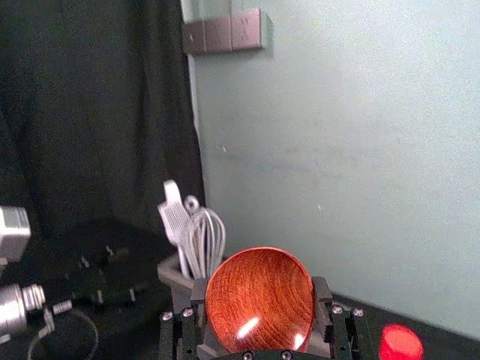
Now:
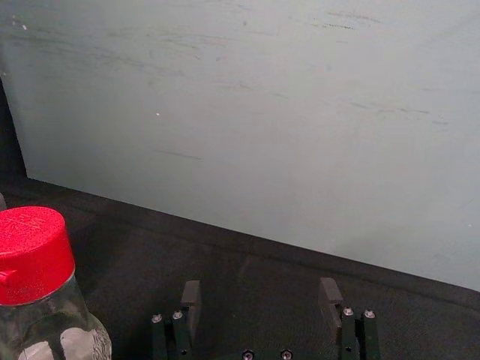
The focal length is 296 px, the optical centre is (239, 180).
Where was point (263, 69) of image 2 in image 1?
[416, 172]
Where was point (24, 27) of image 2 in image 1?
[224, 149]
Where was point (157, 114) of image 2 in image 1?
[320, 207]
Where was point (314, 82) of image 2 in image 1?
[468, 182]
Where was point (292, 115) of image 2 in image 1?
[446, 208]
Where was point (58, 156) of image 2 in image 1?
[235, 236]
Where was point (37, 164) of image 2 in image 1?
hidden
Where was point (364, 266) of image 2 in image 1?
out of view
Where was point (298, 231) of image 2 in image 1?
[462, 316]
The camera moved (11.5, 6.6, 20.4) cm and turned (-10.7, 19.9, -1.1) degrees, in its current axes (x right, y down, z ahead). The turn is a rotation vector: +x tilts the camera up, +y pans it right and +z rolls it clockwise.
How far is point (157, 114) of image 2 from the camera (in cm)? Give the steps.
Same point in image 1: (320, 207)
Lens distortion: small
Corrected for the turn = (320, 207) rotated by (10.7, -19.9, 1.1) degrees = (215, 152)
Parallax in x = 215 - 157 = 58 px
Pixels from centre = 215 - 239 = -24 px
Depth = (focal length · move right - pixels from centre · move ahead) / parallax = (296 · 11.5 - (-24) · 20.4) / 58 = (3404 - (-489.6)) / 58 = 3893.6 / 58 = 67.1 cm
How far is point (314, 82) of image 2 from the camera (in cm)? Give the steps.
Same point in image 1: (468, 182)
Lens distortion: small
Corrected for the turn = (468, 182) rotated by (10.7, -19.9, 1.1) degrees = (336, 133)
Parallax in y = 133 - 82 = 51 px
Pixels from centre = 133 - 180 = -47 px
Depth = (focal length · move down - pixels from centre · move ahead) / parallax = (296 · 6.6 - (-47) · 20.4) / 51 = (1953.6 - (-958.8)) / 51 = 2912.4 / 51 = 57.1 cm
